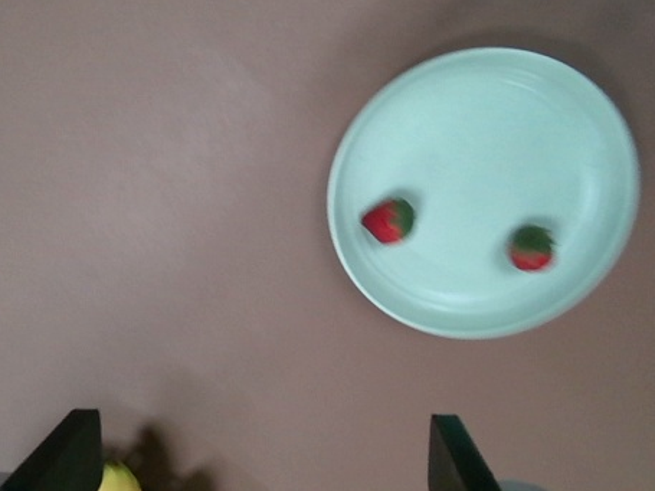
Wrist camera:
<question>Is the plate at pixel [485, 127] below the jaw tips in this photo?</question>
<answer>no</answer>
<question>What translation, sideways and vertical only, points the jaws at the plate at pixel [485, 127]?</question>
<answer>13.3 cm to the right, then 11.6 cm up</answer>
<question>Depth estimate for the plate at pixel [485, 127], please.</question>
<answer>37.3 cm</answer>
